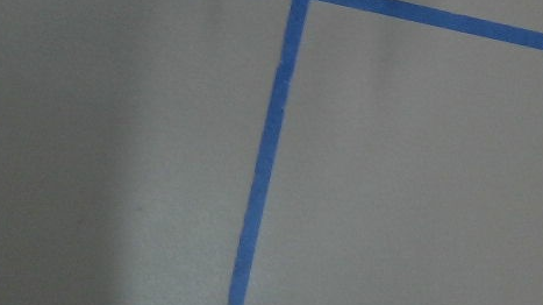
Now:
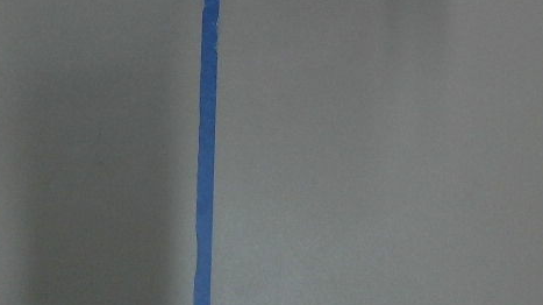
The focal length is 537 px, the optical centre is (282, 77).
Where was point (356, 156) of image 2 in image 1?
[402, 236]
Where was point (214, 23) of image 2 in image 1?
[285, 80]
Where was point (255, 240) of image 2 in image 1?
out of view
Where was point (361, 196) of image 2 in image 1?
[400, 276]
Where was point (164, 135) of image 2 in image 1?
[213, 188]
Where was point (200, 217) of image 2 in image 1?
[236, 277]
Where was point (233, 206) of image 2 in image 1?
[271, 270]
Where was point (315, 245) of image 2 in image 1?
out of view
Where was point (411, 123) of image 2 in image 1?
[460, 211]
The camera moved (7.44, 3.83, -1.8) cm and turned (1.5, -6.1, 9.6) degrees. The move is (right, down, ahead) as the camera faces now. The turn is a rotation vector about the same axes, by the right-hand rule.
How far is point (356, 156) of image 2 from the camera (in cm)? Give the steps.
Match in image 1: (402, 236)
Lens distortion: small
With the camera's turn undone = (402, 236) rotated by (-1.5, 6.1, -9.6) degrees = (492, 229)
Disparity in x = 492 - 356 = 136 px
Pixels from centre = 492 - 282 = 210 px
Depth = (focal length * move right - pixels from centre * move ahead) / disparity = (537 * 7.44 - 210 * (-1.8)) / 136 = (3995.28 - (-378)) / 136 = 4373.28 / 136 = 32.2 cm
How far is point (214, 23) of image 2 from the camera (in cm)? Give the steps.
Match in image 1: (285, 80)
Lens distortion: small
With the camera's turn undone = (285, 80) rotated by (-1.5, 6.1, -9.6) degrees = (344, 89)
Disparity in x = 344 - 214 = 130 px
Pixels from centre = 344 - 282 = 62 px
Depth = (focal length * move right - pixels from centre * move ahead) / disparity = (537 * 7.44 - 62 * (-1.8)) / 130 = (3995.28 - (-111.6)) / 130 = 4106.88 / 130 = 31.6 cm
